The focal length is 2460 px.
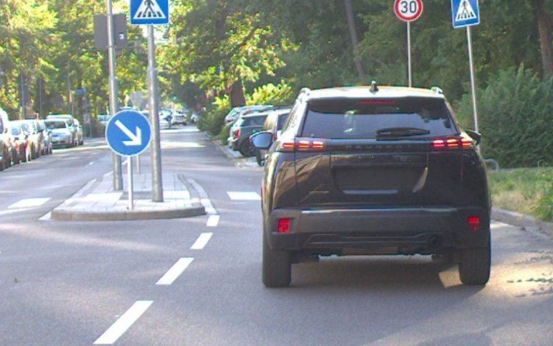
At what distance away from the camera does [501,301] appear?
17.5 meters

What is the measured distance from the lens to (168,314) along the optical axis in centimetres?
1676

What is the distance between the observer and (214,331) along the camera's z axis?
1570 cm

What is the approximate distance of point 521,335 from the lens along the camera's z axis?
15.2m

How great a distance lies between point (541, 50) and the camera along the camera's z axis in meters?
59.7

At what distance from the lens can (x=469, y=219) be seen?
18010mm

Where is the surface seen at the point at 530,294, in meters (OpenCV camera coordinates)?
(1.85, 0.88, 17.95)

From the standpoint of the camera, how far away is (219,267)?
2087cm

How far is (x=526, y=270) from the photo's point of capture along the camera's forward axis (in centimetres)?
2040

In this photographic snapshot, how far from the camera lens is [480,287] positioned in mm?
18690
